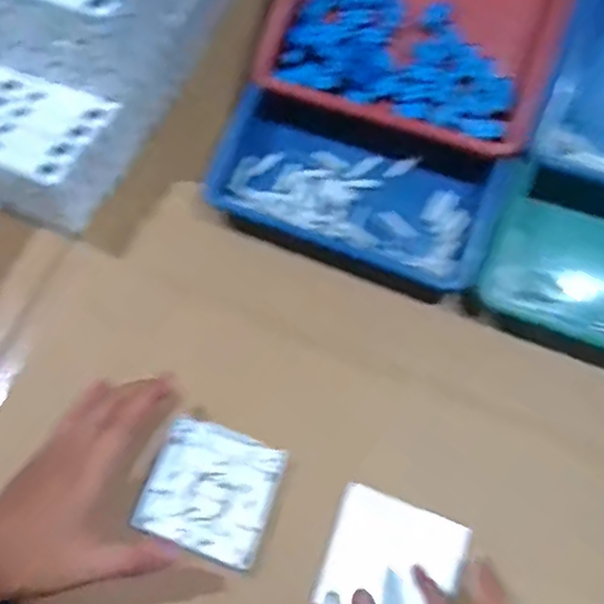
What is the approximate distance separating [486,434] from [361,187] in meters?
0.247

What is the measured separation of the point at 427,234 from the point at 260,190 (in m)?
0.154

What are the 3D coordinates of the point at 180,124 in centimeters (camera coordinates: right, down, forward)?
(-12.4, -18.2, 64.7)

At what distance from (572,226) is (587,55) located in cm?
15.1

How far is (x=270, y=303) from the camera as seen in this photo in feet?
2.099

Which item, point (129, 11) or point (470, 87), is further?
point (470, 87)

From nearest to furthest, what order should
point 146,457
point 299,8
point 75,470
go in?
1. point 75,470
2. point 146,457
3. point 299,8

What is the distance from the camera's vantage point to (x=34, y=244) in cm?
57.2

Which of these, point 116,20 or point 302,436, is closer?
point 116,20

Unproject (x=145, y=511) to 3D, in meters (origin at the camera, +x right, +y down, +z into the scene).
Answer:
(-0.116, 0.153, 0.482)

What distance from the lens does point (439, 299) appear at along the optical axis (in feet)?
1.858

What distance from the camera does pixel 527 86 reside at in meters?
0.573

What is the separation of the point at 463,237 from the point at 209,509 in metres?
0.306

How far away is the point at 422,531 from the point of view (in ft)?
1.632

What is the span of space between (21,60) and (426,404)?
479 millimetres

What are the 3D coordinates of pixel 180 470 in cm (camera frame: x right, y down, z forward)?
(-9.3, 12.8, 50.2)

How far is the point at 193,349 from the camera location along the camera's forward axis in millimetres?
629

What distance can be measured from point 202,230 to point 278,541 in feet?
0.950

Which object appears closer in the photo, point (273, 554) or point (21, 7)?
point (21, 7)

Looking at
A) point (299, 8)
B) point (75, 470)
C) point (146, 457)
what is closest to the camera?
point (75, 470)

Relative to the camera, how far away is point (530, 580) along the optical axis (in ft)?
1.838

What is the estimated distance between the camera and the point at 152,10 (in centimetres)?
52.3

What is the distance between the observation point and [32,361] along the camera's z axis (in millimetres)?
574
